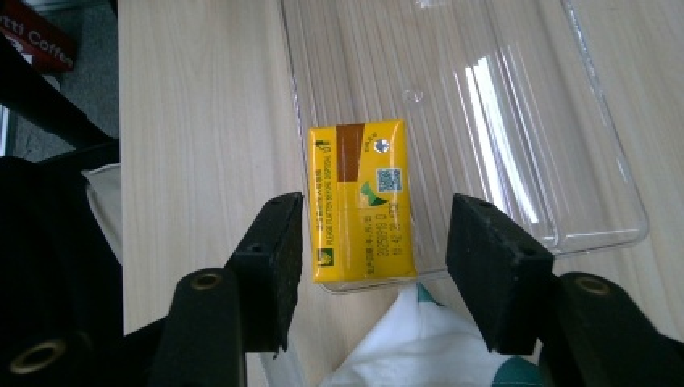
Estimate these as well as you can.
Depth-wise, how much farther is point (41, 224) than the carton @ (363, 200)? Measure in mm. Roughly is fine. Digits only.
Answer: 193
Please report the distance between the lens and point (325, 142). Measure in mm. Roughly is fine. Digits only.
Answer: 145
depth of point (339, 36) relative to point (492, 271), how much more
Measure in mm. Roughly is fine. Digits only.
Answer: 207
